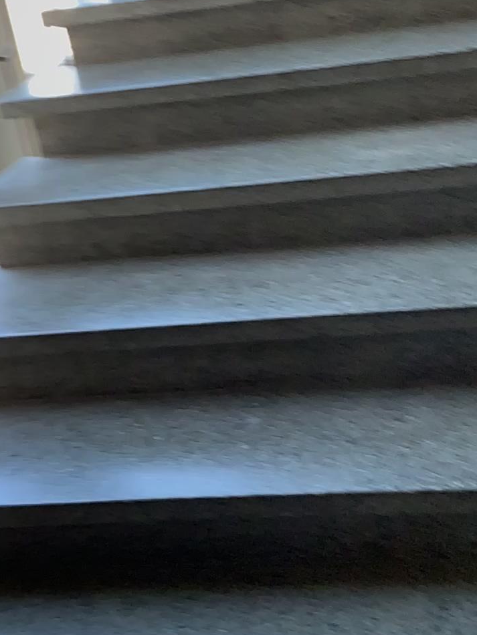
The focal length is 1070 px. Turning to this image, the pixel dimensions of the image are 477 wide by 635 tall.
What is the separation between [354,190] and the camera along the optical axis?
2129 millimetres

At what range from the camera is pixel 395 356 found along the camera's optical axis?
193 cm

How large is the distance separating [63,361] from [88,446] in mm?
201

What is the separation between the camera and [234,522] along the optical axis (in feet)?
5.94

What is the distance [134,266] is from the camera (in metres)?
2.27

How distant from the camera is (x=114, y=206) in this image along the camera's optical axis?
2.26 meters

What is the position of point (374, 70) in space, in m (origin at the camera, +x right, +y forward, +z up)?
(0.30, 2.32, 0.54)

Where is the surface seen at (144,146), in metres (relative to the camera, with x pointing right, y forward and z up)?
(-0.22, 2.51, 0.41)

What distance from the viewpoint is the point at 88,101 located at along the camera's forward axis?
2540mm

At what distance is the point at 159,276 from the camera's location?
2198 millimetres

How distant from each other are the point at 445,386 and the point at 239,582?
0.49 meters

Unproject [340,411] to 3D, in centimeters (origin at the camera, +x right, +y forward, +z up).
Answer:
(18, 190, -16)

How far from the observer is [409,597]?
1.69 meters

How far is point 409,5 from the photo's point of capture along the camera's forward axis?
2499 mm
